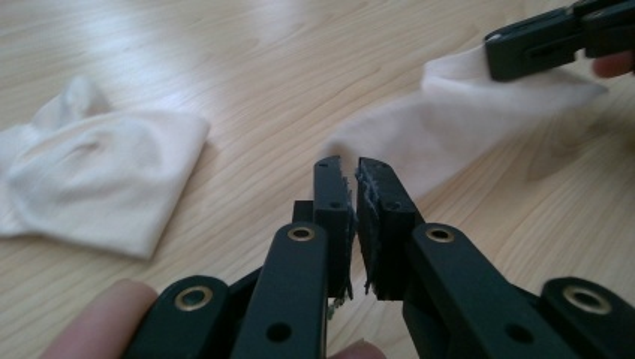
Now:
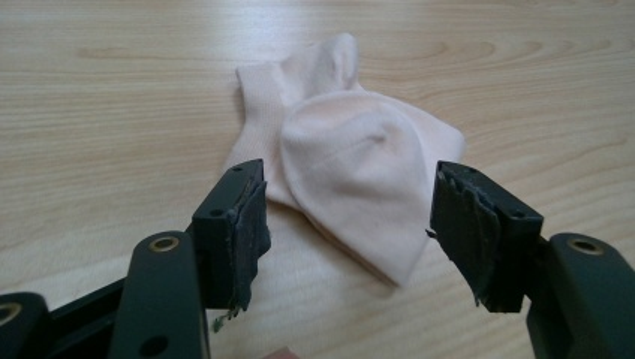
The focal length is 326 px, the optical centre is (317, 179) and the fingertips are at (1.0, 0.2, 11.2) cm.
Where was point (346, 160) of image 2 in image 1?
[57, 173]
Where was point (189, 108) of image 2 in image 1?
out of view
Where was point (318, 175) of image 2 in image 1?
[40, 195]
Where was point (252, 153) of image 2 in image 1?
out of view
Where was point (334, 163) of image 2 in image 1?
[46, 179]
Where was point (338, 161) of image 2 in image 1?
[49, 176]
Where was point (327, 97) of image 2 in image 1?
[59, 132]
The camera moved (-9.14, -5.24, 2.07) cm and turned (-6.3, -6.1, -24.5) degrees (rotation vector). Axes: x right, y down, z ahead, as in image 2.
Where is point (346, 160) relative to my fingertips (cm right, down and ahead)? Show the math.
Match in image 1: (57, 173)
Lens distortion: small
Corrected for the turn = (57, 173) rotated by (6.3, 6.1, 24.5) degrees = (134, 44)
Parallax in x = 134 - 346 = -212 px
Pixels from centre = 134 - 317 = -183 px
Depth = (focal length * move right - pixels from centre * move ahead) / parallax = (326 * (-9.14) - (-183) * 2.07) / (-212) = (-2979.64 - (-378.81)) / (-212) = -2600.83 / (-212) = 12.3 cm
Right of the camera = (x - centre x) * depth / focal length = (346 - 317) * 12.3 / 326 = 1.1 cm
Down from the camera = (y - centre y) * depth / focal length = (160 - 179) * 12.3 / 326 = -0.7 cm
Offset = (right, down, depth) - fingertips = (1.1, -0.7, 12.3) - (1.0, 0.2, 11.2) = (0.1, -0.9, 1.1) cm
Would closing now pinch that exact spot? maybe
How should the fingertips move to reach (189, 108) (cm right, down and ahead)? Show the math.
Match in image 1: out of view, so can't triangulate
Depth by eye: about 14.9 cm
Right of the camera = (x - centre x) * depth / focal length = (189 - 317) * 14.9 / 326 = -5.9 cm
Down from the camera = (y - centre y) * depth / focal length = (108 - 179) * 14.9 / 326 = -3.2 cm
Offset = (right, down, depth) - fingertips = (-5.9, -3.2, 14.9) - (1.0, 0.2, 11.2) = (-6.9, -3.4, 3.7) cm
Would closing now pinch that exact spot? no
